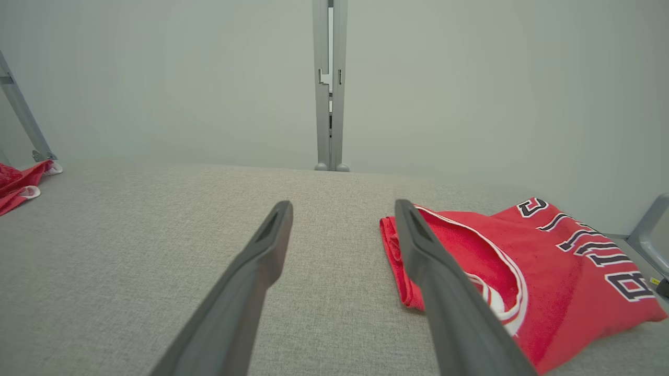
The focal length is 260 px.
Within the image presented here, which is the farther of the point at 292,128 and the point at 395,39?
the point at 292,128

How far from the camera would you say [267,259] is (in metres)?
0.081

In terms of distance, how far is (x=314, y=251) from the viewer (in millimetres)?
269

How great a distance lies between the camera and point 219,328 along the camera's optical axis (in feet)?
0.197

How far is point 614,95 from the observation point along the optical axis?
58.7cm

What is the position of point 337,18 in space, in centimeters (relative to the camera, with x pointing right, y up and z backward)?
(1.2, 38.4, -58.3)

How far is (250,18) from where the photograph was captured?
600 millimetres

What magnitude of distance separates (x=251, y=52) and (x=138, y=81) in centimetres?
34.6

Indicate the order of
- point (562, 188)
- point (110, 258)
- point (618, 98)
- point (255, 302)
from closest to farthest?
point (255, 302), point (110, 258), point (618, 98), point (562, 188)

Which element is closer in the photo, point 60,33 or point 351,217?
point 351,217

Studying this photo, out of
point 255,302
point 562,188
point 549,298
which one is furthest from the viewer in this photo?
point 562,188

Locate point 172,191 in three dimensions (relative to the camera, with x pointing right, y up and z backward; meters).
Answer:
(-0.233, -0.008, -0.371)

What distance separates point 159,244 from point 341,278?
7.86 inches

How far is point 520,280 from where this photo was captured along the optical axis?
0.208 metres

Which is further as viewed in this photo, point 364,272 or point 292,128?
point 292,128

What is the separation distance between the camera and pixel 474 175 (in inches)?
28.55

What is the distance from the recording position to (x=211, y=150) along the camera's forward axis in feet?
2.554

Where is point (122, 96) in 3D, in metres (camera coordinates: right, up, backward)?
(-0.612, 0.259, -0.727)

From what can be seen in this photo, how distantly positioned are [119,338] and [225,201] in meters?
0.184

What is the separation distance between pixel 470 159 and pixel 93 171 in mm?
846

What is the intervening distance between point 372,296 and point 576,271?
181 millimetres

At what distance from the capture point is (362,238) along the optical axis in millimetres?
291

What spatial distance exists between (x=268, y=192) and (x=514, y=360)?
347 millimetres
